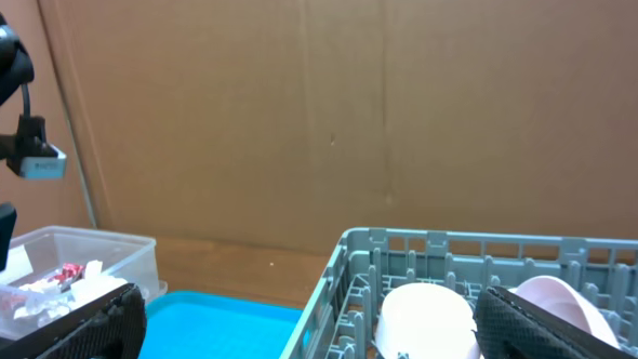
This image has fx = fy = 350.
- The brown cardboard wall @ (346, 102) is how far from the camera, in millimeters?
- Somewhere near 630 mm.
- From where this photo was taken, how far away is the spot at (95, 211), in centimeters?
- Roughly 100.7 cm from the viewpoint.
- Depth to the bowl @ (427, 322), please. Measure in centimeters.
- It's roughly 37.9 cm from the lens.
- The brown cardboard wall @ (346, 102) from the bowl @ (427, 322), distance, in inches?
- 15.4 in
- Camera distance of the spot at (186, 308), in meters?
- The depth is 0.586 m.
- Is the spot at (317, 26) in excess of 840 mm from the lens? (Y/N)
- N
